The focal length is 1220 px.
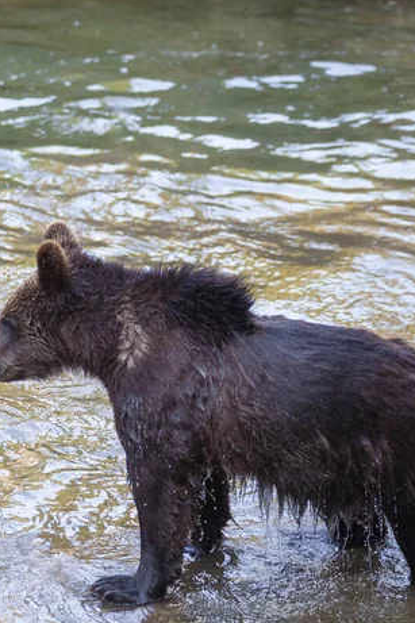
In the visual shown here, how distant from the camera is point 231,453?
6.01 m

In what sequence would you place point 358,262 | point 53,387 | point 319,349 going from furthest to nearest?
point 358,262
point 53,387
point 319,349

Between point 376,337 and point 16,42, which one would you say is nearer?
point 376,337

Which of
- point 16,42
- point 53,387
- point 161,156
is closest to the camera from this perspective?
point 53,387

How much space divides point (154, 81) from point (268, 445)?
8568 mm

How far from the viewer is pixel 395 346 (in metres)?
5.93

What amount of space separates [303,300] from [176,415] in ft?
11.6

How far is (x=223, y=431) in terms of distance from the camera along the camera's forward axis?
19.7ft

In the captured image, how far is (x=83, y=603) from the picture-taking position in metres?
6.12

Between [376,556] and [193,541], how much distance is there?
101 centimetres

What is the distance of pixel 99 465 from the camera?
7.40 m

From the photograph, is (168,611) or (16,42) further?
(16,42)

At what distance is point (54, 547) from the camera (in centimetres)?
657

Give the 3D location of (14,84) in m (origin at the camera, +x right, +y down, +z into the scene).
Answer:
(-2.15, -2.53, 13.65)

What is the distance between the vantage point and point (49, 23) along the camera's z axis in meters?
15.6

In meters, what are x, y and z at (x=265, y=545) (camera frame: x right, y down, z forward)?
(0.32, 1.30, 6.74)

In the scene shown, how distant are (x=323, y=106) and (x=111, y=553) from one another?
303 inches

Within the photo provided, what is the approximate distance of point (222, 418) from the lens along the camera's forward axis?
6.00m

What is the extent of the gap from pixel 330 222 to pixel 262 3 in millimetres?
6877

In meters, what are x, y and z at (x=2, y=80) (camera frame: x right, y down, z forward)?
(-2.30, -2.59, 13.74)

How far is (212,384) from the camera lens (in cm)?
604

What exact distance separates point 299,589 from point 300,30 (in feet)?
34.3

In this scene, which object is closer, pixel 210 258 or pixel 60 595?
pixel 60 595
